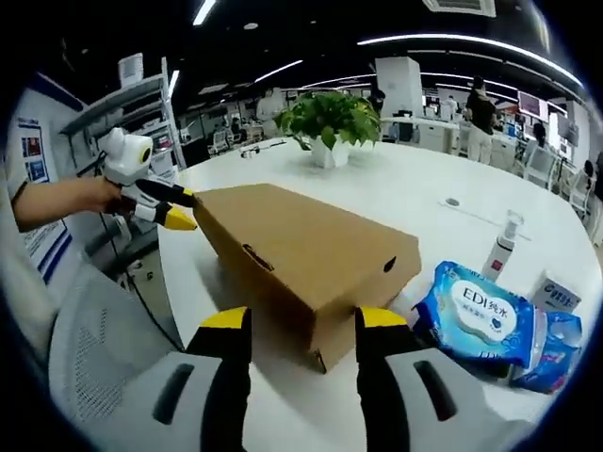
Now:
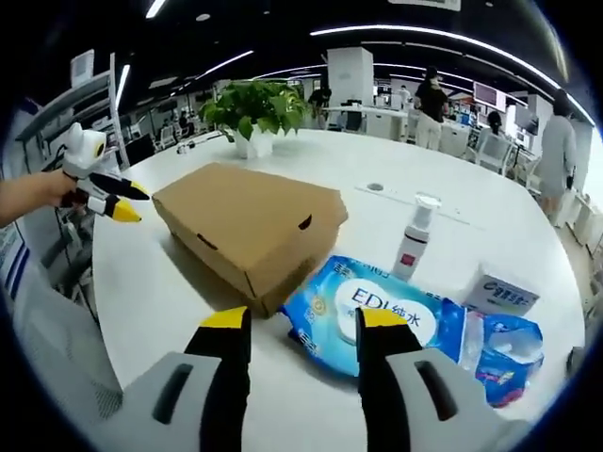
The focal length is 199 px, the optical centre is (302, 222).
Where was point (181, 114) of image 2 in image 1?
[232, 120]
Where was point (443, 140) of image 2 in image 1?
[493, 154]
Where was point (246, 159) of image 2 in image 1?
[323, 168]
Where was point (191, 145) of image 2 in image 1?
[256, 150]
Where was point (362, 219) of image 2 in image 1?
[445, 232]
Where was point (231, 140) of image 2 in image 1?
[305, 148]
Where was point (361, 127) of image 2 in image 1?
[413, 139]
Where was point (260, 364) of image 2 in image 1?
hidden
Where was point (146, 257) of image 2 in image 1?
hidden
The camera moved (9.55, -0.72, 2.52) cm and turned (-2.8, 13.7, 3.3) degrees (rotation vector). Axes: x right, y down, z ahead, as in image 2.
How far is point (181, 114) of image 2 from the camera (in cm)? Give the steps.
Same point in image 1: (232, 120)
Lens distortion: too large to triangulate
Depth by eye ≈ 477.3 cm
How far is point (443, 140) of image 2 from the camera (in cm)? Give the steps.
Same point in image 1: (493, 154)
Lens distortion: too large to triangulate
Depth by eye ≈ 200.3 cm
